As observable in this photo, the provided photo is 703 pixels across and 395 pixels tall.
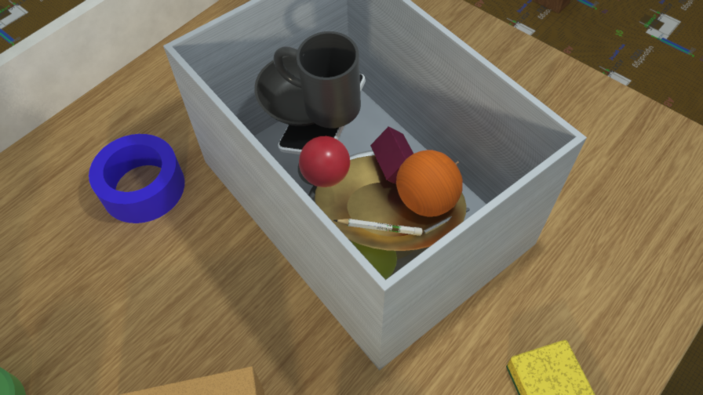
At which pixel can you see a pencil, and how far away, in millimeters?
(380, 226), 693 millimeters

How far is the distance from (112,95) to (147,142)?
0.16m

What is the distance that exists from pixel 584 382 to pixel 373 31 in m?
0.49

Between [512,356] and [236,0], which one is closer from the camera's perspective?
[512,356]

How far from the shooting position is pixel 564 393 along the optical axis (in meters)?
0.67

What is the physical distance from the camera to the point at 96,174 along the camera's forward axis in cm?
81.4

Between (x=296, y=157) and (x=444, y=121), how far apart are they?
21.4cm

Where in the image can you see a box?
[391,152]

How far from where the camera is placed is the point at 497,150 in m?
0.74

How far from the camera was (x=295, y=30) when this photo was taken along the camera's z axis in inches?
31.78

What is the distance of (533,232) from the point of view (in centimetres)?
74.8

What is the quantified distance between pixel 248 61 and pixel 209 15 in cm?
30.6

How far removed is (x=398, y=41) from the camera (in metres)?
0.79

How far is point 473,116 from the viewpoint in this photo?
74.4 centimetres

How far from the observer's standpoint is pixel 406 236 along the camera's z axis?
2.351 ft

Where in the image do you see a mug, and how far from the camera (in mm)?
(326, 61), 709 mm

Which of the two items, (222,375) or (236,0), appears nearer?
(222,375)

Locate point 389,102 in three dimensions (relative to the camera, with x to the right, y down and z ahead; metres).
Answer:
(0.054, -0.136, 0.895)

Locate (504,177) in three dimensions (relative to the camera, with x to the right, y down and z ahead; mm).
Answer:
(185, -24, 763)

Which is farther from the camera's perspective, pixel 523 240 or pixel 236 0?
pixel 236 0
